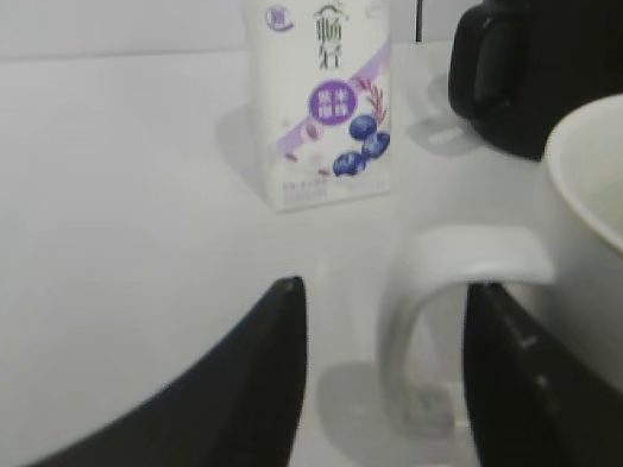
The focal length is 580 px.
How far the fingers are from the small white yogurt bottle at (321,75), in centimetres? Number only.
12.1

